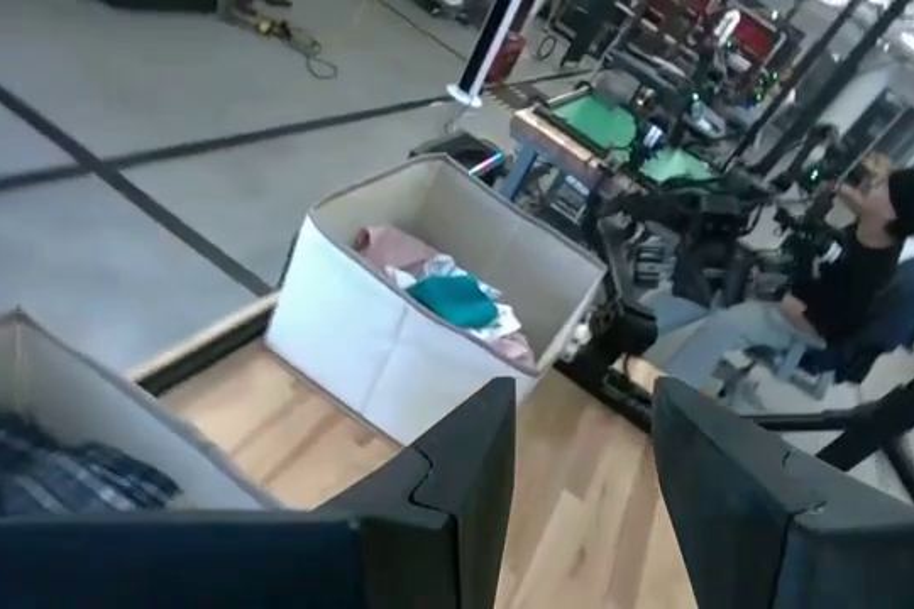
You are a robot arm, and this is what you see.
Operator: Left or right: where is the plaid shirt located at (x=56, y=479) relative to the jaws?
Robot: Left
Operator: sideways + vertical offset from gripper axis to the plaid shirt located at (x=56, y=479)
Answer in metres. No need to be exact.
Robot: Left by 0.30 m, down by 0.15 m
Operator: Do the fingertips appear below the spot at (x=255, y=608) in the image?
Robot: No
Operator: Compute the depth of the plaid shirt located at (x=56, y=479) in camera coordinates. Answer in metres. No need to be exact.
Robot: 0.32 m
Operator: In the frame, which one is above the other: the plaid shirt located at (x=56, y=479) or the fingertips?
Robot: The fingertips
